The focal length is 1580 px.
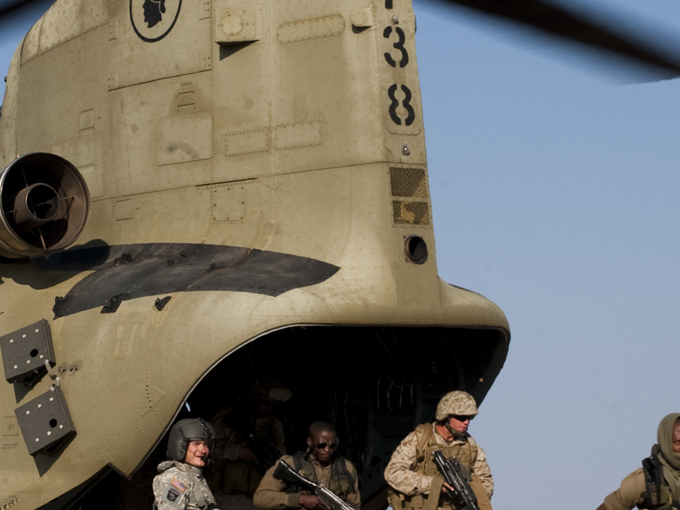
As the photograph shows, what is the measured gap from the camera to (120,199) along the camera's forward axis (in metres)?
10.7

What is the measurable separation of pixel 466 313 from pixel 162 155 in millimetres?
2253

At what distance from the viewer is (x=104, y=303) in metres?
9.95

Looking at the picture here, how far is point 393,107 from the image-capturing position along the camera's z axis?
989 centimetres

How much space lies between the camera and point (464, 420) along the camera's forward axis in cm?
1049

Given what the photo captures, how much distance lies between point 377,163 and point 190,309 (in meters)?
1.46

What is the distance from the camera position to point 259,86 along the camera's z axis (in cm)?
1012

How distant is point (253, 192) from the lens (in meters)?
10.1

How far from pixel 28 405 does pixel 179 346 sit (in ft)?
4.23

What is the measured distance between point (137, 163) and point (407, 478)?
274 cm

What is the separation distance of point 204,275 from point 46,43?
8.27 feet

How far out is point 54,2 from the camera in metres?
11.3

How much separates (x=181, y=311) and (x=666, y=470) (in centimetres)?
293

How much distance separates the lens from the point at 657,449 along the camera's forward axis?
868 centimetres

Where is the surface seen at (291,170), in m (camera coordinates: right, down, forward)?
(-0.31, -0.53, 9.96)

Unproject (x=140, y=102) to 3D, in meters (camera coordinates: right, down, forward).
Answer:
(-1.34, -1.03, 10.56)

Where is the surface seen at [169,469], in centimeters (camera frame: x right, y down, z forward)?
(-102, 128, 942)

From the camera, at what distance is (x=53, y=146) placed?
1104cm
